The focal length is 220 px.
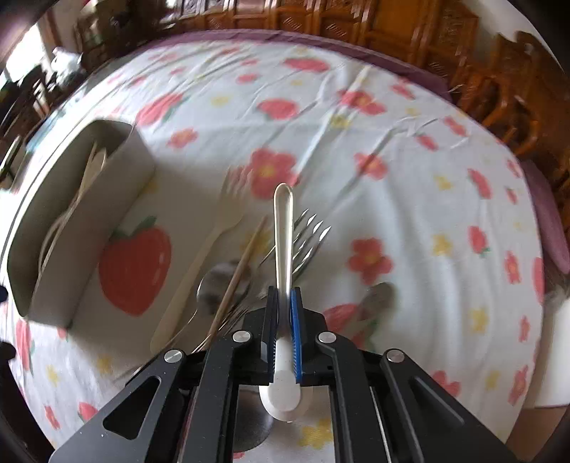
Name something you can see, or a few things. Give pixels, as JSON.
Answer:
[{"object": "white plastic spoon", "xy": [283, 228]}]

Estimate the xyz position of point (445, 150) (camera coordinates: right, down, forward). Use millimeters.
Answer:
(211, -118, 211)

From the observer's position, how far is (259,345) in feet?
0.253

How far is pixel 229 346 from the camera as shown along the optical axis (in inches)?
2.86

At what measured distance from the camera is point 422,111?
9.64 inches

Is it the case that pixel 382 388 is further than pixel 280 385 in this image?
No

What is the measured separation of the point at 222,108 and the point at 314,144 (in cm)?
12.5

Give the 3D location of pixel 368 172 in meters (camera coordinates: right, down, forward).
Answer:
(0.078, -0.062, 0.185)

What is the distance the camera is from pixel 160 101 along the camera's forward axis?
238mm

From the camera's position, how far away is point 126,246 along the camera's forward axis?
15.2cm

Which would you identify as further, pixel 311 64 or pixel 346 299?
pixel 311 64

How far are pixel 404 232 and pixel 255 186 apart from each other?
12.9 cm

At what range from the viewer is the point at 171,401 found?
47mm

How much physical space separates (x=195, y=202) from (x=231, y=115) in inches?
4.73

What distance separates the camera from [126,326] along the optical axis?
127mm

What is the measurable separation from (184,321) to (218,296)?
3.1cm

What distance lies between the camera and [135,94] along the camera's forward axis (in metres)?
0.258

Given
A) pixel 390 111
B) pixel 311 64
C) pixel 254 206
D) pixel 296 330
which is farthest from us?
pixel 311 64
